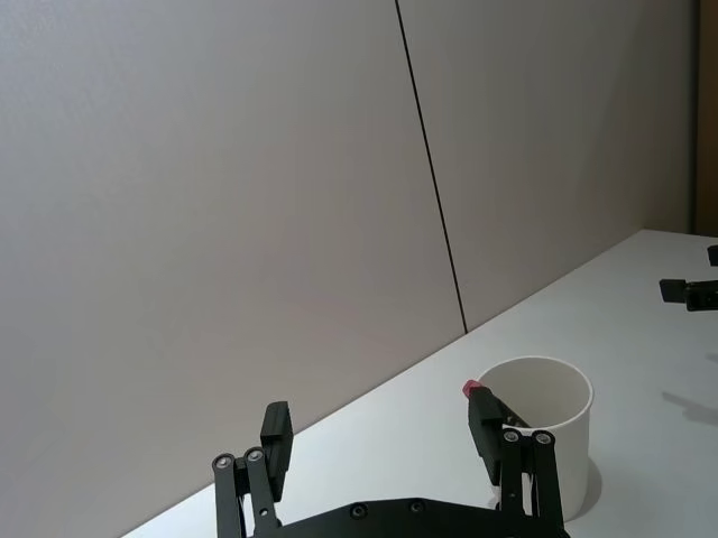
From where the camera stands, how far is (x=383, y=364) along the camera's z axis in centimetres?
57.9

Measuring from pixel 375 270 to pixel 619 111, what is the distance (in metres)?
0.513

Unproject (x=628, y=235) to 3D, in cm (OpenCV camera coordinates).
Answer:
(48.7, -4.8, 79.9)

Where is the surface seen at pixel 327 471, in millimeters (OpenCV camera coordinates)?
(-36, 221, 464)

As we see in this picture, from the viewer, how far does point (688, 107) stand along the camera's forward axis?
0.815 meters

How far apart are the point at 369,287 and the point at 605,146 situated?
48.1cm

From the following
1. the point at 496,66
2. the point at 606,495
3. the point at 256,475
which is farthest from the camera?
the point at 496,66

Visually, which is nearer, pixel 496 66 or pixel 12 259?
pixel 12 259

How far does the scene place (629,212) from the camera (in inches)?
31.05

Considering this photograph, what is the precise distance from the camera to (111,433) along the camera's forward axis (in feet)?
1.419

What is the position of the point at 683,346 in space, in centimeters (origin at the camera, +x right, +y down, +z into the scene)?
(37.7, 9.9, 51.1)

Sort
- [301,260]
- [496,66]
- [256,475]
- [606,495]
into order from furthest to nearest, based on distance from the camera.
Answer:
1. [496,66]
2. [301,260]
3. [606,495]
4. [256,475]

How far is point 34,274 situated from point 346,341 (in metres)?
0.325

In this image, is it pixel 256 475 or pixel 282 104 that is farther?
pixel 282 104

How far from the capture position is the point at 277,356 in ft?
1.658

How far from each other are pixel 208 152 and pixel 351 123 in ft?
0.533

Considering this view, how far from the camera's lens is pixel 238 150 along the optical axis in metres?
0.445

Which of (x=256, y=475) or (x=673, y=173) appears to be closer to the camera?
(x=256, y=475)

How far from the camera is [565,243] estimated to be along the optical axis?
71.7cm

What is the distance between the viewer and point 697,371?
1.538ft

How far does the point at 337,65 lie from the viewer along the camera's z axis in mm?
479

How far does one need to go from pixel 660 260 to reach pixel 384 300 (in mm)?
476

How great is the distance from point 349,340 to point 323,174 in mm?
204
